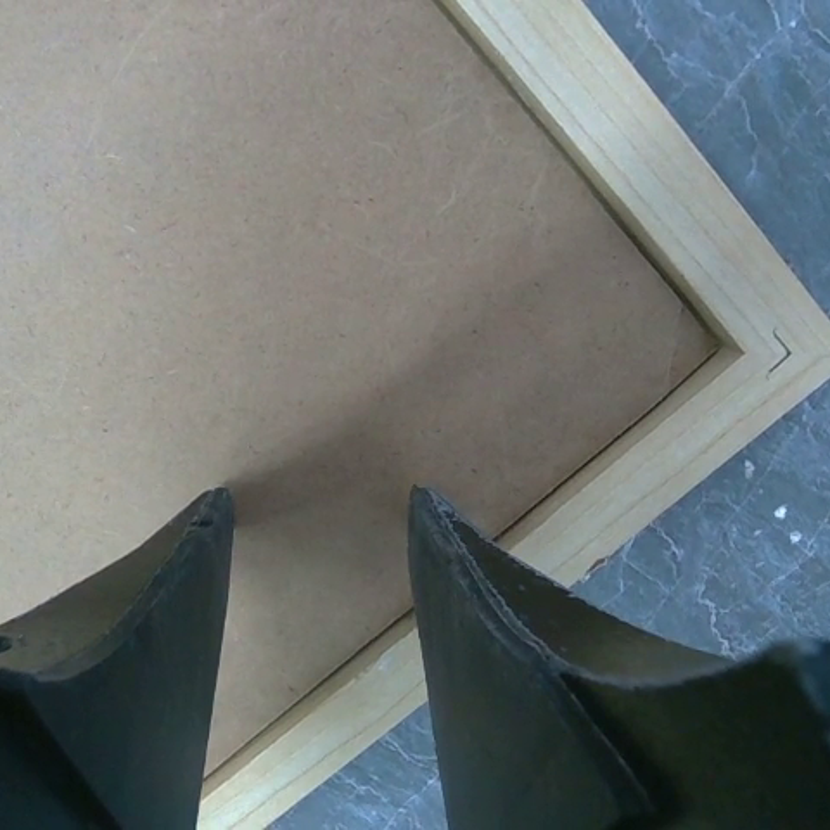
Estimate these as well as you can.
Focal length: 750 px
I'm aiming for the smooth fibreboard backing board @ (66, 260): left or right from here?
left
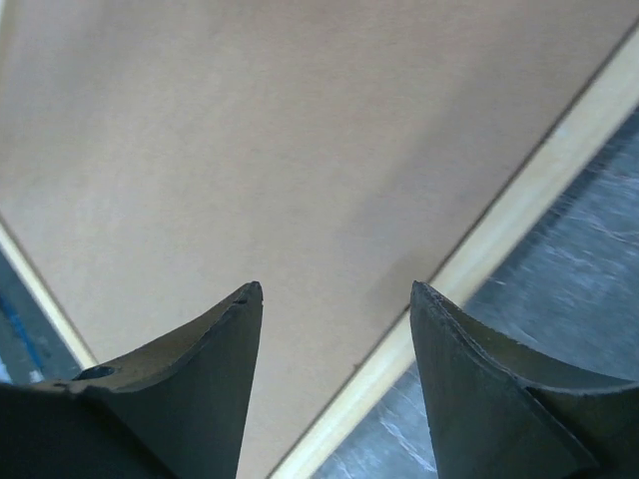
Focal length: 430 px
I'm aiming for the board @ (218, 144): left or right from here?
left
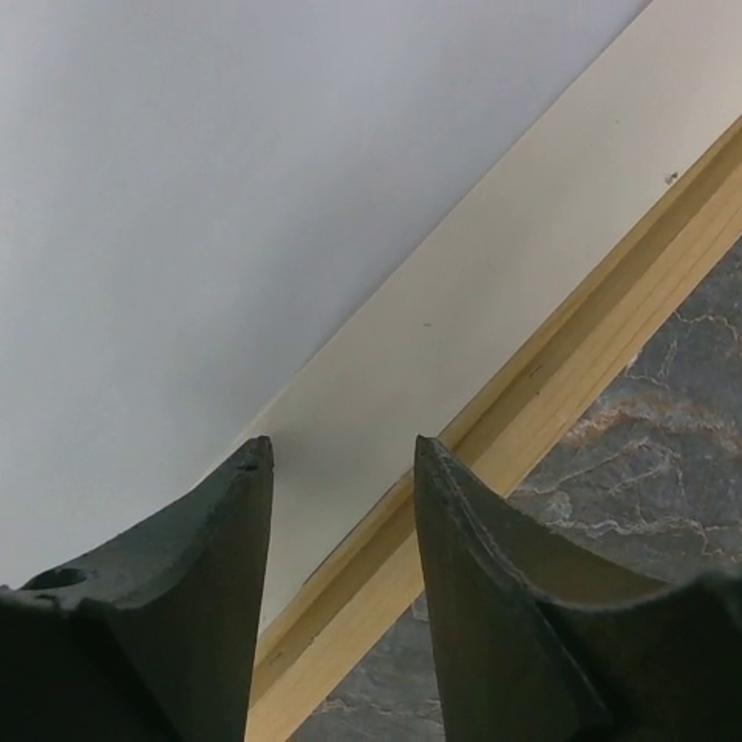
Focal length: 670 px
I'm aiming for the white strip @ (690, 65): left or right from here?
right
